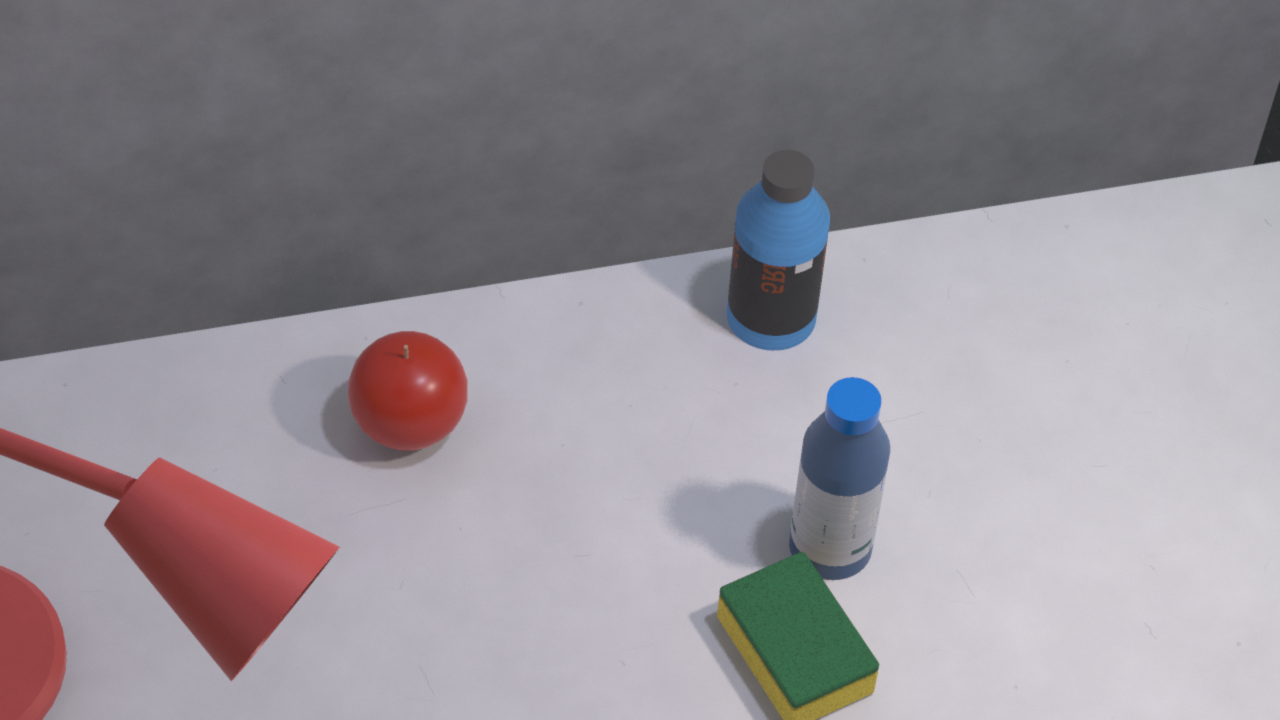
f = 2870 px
Operator: Estimate the camera's range to point (1250,568).
1: 7.2 metres 2: 1.7 metres 3: 3.5 metres
Robot: 2
Operator: Depth estimate for the sponge at (797,639), please.
1: 0.5 metres 2: 0.9 metres 3: 0.3 metres 4: 1.6 metres
Robot: 4
Operator: Is it the bottle at (778,255) or point (401,239) that's farther from the camera?
1: the bottle at (778,255) 2: point (401,239)
Robot: 2
Operator: Depth to point (463,310), please.
1: 1.8 metres 2: 3.3 metres
Robot: 1
Operator: depth from camera for point (797,209)
1: 0.4 metres 2: 1.7 metres 3: 3.4 metres 4: 0.8 metres
Robot: 2
Operator: I'm trying to figure out if point (722,260) or point (159,553) is closer to the camera. Which?
1: point (722,260) 2: point (159,553)
Robot: 2
Operator: How much distance separates the camera from point (983,502)?
1: 1.7 metres 2: 0.8 metres
Robot: 1
Operator: What is the true 3D distance from the bottle at (778,255) to the sponge at (797,639)? In meters, please. A rough figure will do.
Robot: 0.2 metres
